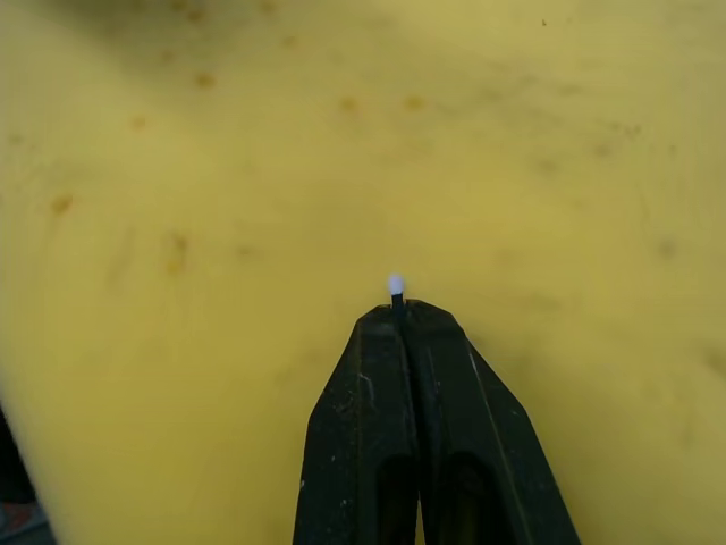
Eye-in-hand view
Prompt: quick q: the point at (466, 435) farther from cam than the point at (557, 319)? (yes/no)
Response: No

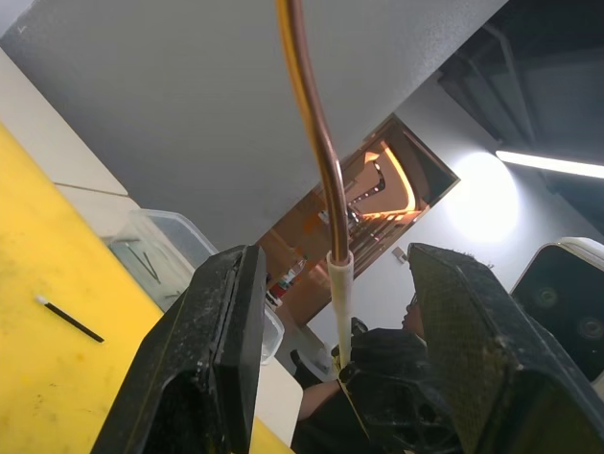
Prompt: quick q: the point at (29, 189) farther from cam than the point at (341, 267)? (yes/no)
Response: Yes

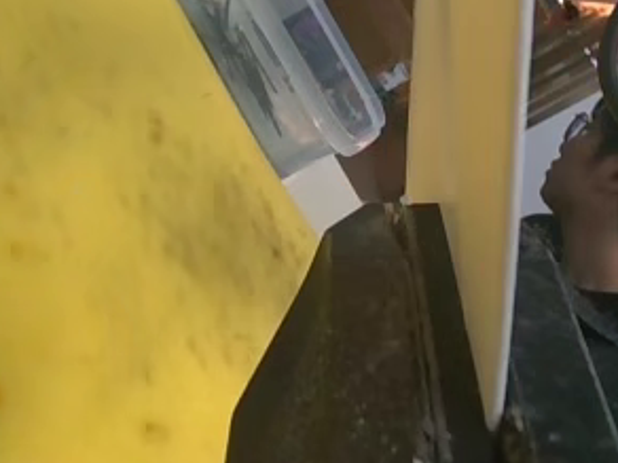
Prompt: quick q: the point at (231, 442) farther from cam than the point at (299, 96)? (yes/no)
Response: No

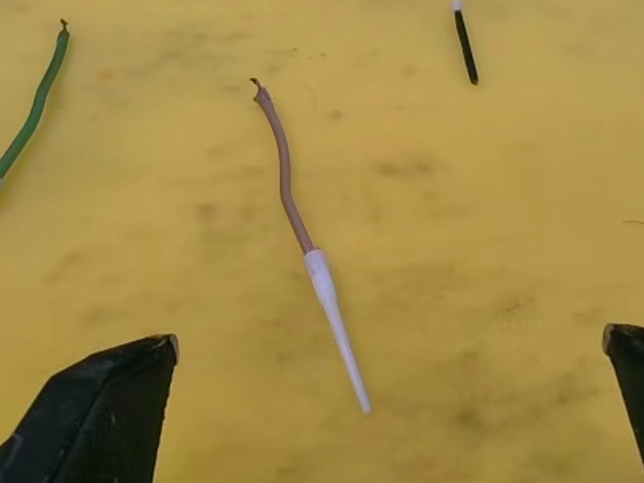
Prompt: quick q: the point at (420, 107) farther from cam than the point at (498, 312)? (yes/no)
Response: Yes

